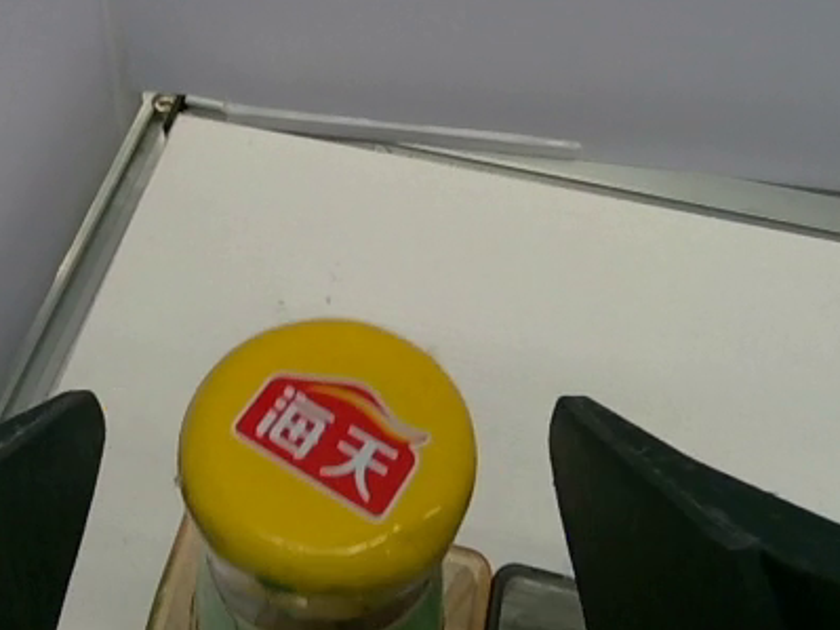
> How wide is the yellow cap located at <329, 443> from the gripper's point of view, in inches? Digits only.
1.3
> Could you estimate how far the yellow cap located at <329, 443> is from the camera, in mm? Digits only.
88
